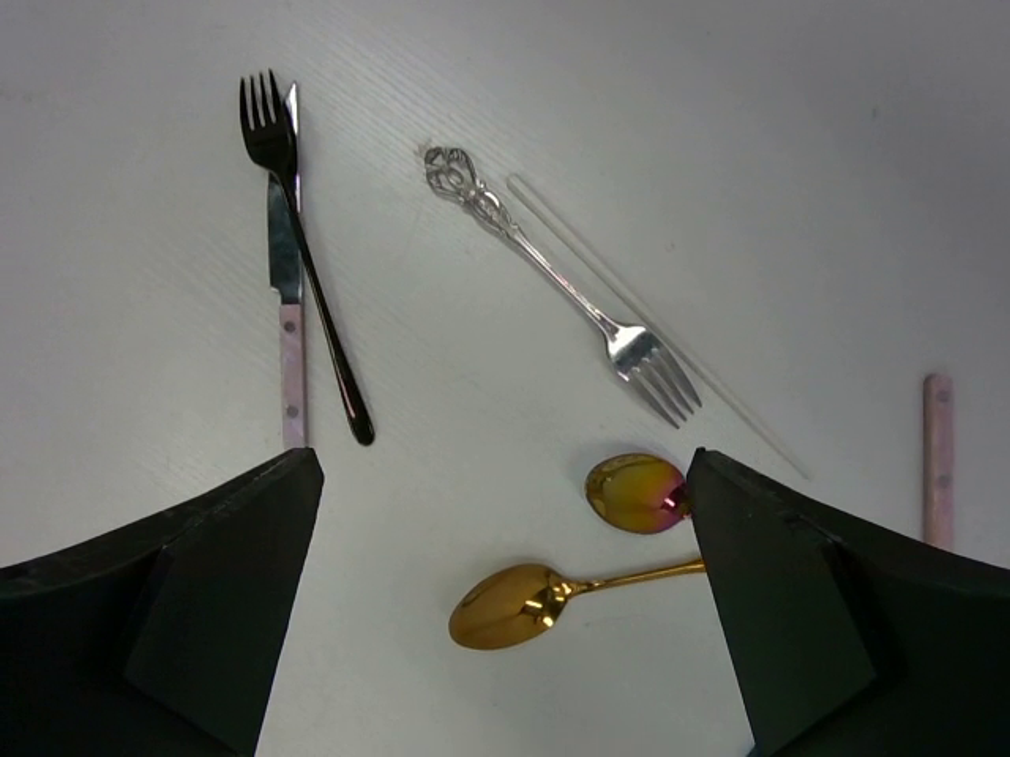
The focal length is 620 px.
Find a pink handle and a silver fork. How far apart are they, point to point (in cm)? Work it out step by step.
Pink handle: pixel (938, 393), depth: about 33.2 cm
Silver fork: pixel (639, 358), depth: about 33.5 cm
Difference across the image: about 16.2 cm
Depth difference = 33.5 - 33.2 = 0.3 cm
Total distance = sqrt(difference across the image^2 + depth difference^2) = sqrt(16.2^2 + 0.3^2) = 16.2 cm
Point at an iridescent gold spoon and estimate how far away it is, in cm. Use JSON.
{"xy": [633, 489], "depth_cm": 31.8}
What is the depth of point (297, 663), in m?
0.35
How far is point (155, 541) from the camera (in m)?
0.09
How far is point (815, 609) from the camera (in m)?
0.09
